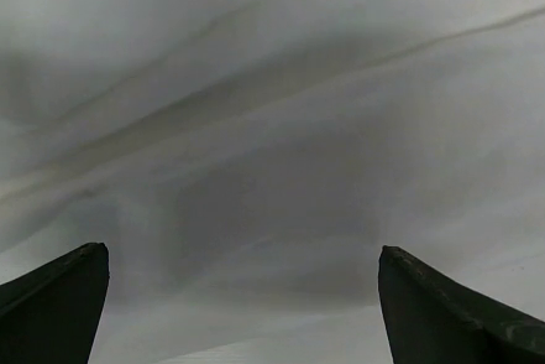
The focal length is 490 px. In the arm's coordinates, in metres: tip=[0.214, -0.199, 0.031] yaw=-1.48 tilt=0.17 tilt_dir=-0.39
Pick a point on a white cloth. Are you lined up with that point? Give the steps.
White cloth: pixel (249, 94)
Spot straight below the gripper: (237, 210)
Offset right in the picture: about 0.004 m
Offset up in the picture: about 0.045 m
Picture right, in the arm's axes = (cos(yaw), sin(yaw)) = (cos(-1.48), sin(-1.48)) = (0.091, -0.996)
Picture up, in the arm's axes = (-sin(yaw), cos(yaw)) = (0.996, 0.091)
Move = offset right * picture right + offset up * picture up = 0.004 * (0.091, -0.996) + 0.045 * (0.996, 0.091) = (0.045, 0.000) m
New position = tip + move = (0.214, -0.199) + (0.045, 0.000) = (0.259, -0.199) m
Length of the move = sqrt(0.045^2 + 0.000^2) = 0.045 m
Lined up (within 0.02 m)? 0.045 >= 0.02, so no
